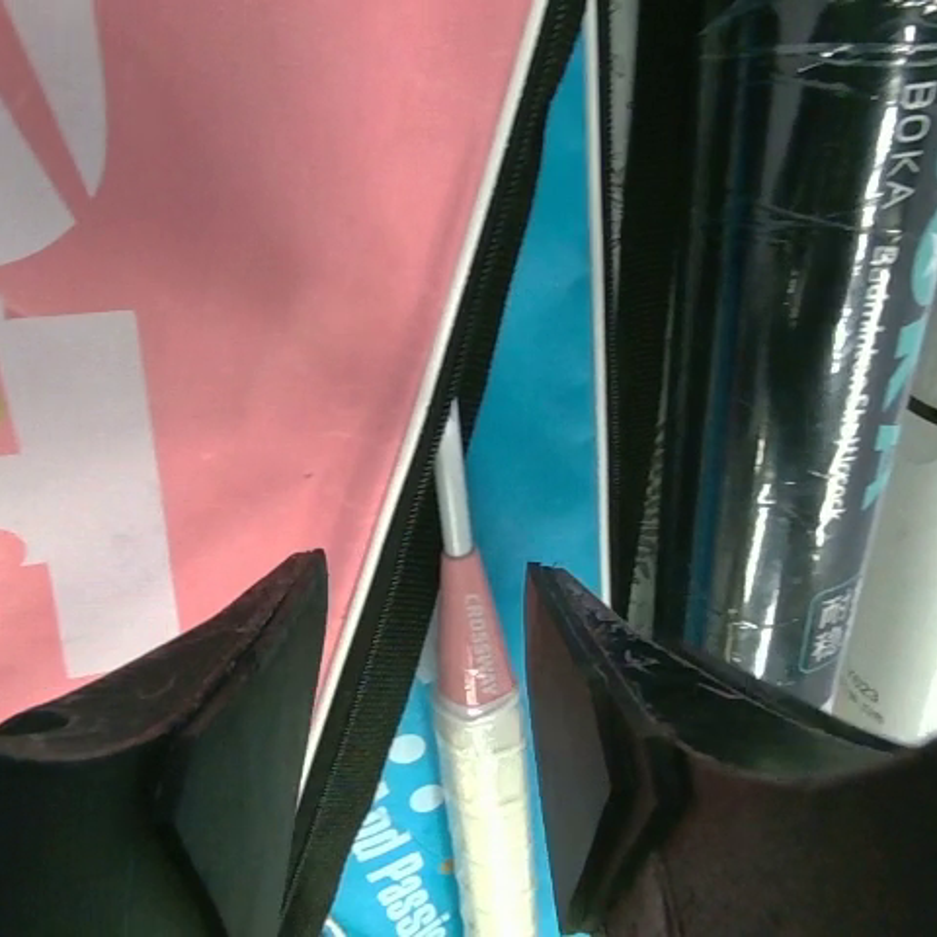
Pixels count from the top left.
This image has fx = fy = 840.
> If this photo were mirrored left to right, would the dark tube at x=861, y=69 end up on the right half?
no
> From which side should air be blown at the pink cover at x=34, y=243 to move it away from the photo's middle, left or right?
right
